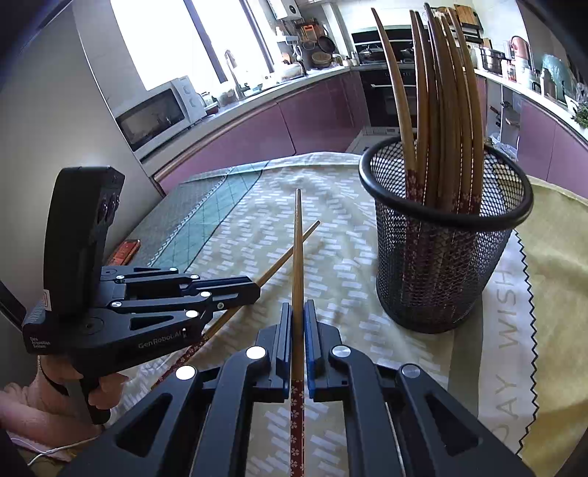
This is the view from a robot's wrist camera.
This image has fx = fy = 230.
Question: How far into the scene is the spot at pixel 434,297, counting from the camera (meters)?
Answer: 0.099

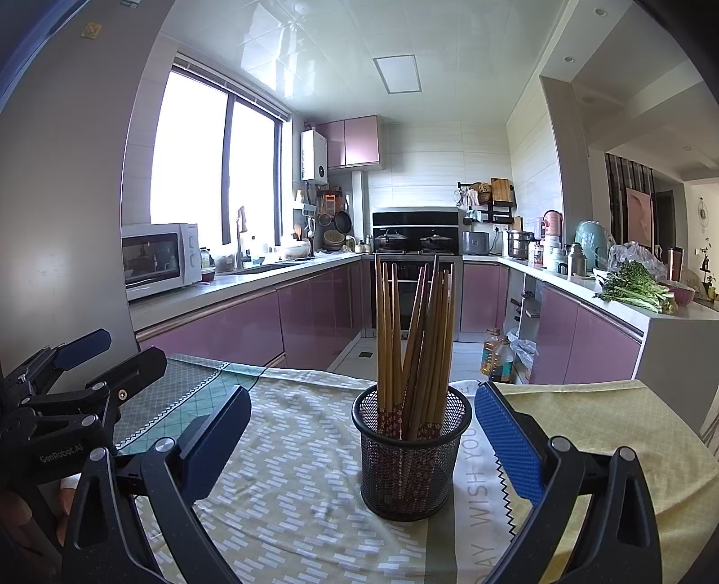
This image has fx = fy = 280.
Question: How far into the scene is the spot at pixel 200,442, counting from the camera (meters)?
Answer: 0.068

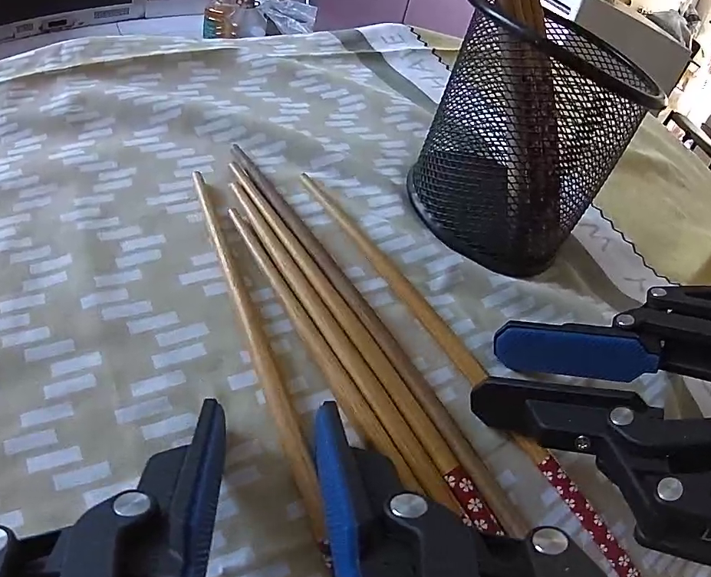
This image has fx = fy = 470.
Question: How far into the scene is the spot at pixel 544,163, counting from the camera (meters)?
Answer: 0.159

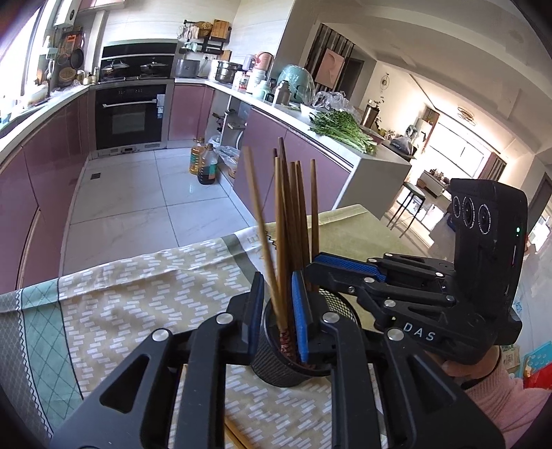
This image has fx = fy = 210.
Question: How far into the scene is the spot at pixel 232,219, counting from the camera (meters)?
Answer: 1.484

